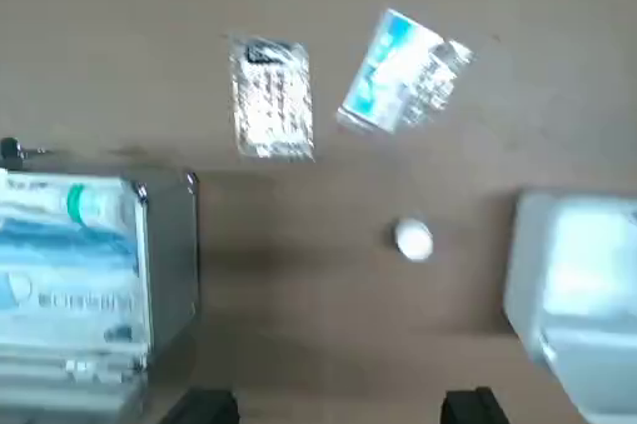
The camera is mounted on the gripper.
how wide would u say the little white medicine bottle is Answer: roughly 3.6 cm
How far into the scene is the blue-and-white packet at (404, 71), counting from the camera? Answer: roughly 47.4 cm
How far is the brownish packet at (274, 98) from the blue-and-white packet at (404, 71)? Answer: roughly 13.1 cm
